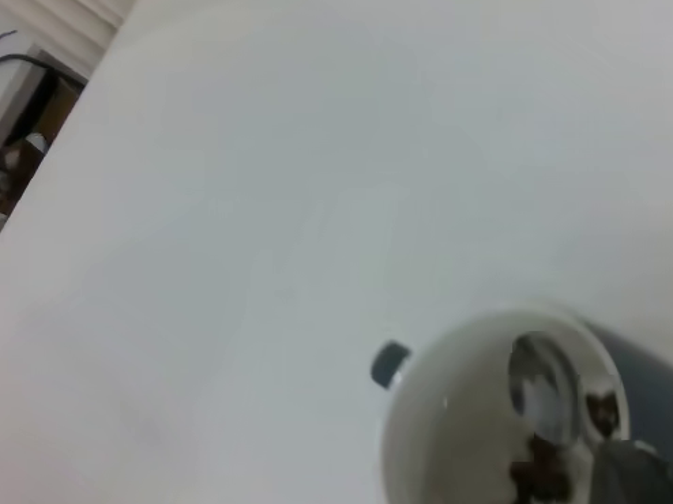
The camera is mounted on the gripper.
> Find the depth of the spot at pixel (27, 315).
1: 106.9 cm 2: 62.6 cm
2
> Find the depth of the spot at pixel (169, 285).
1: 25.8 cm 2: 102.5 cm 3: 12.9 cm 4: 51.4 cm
4
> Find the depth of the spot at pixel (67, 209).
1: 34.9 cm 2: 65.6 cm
2
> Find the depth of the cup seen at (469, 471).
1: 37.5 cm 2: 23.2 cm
2
